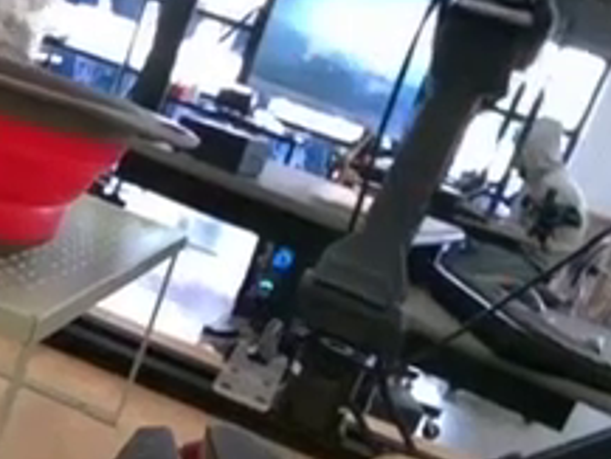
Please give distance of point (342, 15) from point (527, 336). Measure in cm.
Approximately 49.8 cm
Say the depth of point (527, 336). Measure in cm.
Approximately 114.8 cm
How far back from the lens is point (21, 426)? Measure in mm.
Approximately 588 mm
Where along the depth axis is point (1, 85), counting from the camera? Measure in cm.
Approximately 33.4 cm
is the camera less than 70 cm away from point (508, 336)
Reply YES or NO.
NO
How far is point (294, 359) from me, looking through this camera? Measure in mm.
Approximately 778 mm
